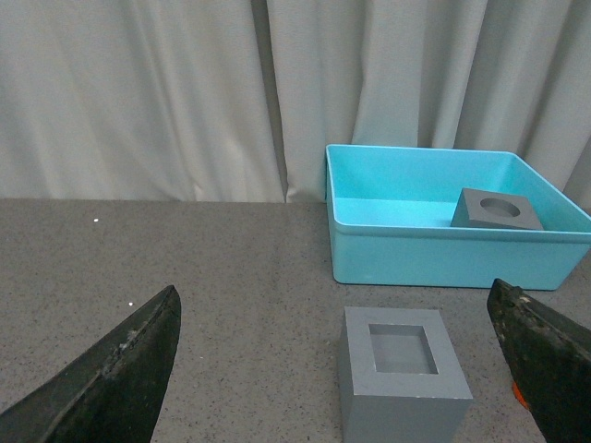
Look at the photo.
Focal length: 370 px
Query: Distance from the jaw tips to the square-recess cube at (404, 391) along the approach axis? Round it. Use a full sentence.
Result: The remaining forward travel before the fingers are even with the square-recess cube at (404, 391) is 10 centimetres.
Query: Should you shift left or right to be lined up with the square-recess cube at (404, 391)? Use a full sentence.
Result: With the gripper as reference, the square-recess cube at (404, 391) sits to the right.
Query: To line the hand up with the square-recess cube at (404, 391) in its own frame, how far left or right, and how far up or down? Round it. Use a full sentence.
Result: The sideways and vertical offset from the gripper's axis to the square-recess cube at (404, 391) is 7 centimetres right and 18 centimetres down.
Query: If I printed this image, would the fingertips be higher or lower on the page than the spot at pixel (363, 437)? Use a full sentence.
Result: In the image, the fingertips appear higher than the spot at pixel (363, 437).
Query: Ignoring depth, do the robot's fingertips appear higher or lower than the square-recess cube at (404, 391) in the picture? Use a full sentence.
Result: The robot's fingertips are higher in the picture.
